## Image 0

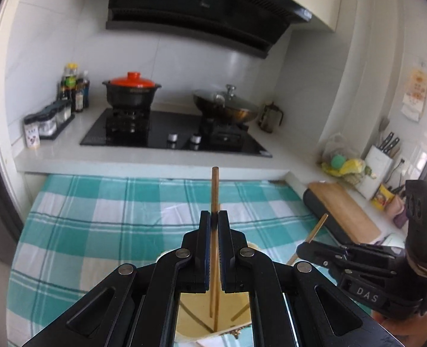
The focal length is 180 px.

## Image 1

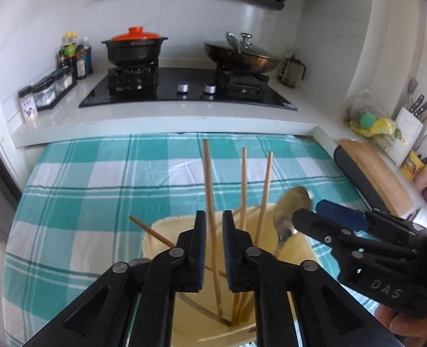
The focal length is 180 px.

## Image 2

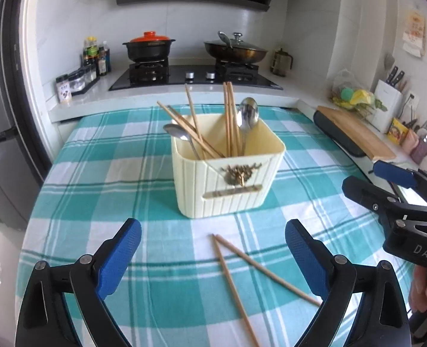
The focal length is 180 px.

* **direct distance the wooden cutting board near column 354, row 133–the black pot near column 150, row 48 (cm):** 85.7
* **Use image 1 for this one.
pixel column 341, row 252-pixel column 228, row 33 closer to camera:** pixel column 341, row 252
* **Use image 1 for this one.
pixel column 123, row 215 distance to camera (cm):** 29.0
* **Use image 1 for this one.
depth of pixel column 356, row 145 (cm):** 48.1
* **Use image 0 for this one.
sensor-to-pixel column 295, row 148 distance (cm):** 96.2
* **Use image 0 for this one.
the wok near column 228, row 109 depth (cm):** 67.7
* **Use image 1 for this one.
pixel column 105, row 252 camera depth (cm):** 23.5
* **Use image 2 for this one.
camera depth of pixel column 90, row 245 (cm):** 23.5
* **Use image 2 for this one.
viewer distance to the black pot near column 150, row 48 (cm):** 62.3
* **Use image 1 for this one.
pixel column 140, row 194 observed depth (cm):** 32.8
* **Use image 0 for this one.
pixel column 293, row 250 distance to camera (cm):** 44.0
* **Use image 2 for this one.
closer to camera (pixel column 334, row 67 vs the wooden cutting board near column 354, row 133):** wooden cutting board near column 354, row 133
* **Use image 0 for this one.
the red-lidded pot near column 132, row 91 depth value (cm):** 57.8
